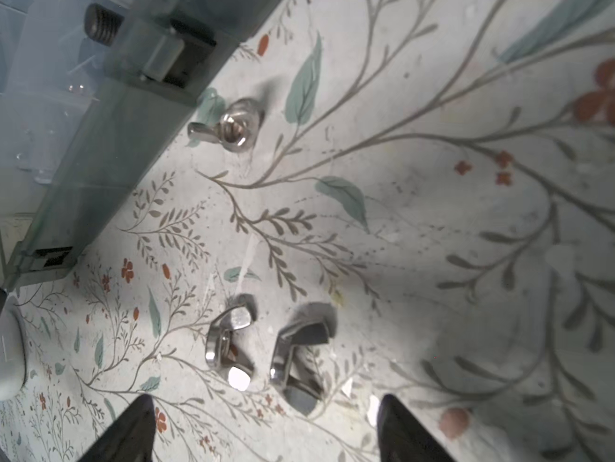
Pixel <523, 9> sits 9.4 cm from the camera.
Pixel <463, 443> sits 10.6 cm from the camera.
Pixel <438, 311> sits 10.8 cm from the camera.
Pixel <136, 25> sits 10.8 cm from the camera.
Pixel <141, 358> sits 20.5 cm from the camera.
Pixel <374, 123> sits 11.6 cm from the camera.
Pixel <169, 279> appears at a camera distance of 18.4 cm.
